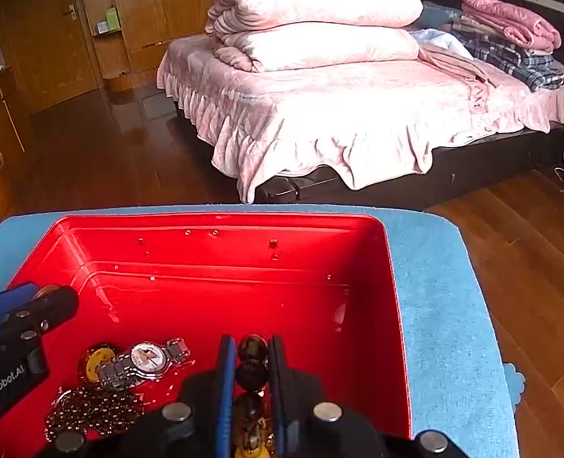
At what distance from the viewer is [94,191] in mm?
1458

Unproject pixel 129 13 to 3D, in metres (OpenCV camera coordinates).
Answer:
(-1.286, -1.978, 2.443)

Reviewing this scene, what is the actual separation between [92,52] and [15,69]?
2.944 feet

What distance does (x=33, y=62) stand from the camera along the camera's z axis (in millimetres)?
2633

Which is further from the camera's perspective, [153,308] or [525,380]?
[525,380]

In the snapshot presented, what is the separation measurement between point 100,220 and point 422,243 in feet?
0.896

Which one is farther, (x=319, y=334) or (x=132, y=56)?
(x=132, y=56)

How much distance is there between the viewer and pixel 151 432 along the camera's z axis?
0.198ft

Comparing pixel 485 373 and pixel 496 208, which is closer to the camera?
pixel 485 373

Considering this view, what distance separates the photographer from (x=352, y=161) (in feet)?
2.812

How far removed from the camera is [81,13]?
255.6 centimetres

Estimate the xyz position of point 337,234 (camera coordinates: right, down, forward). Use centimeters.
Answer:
(3.6, 0.3, 22.5)

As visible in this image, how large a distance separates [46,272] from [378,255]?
238 mm

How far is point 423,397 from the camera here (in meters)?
0.186

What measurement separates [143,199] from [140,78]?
2.119 meters

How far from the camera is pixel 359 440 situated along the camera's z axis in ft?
0.204

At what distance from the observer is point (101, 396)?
0.180 m
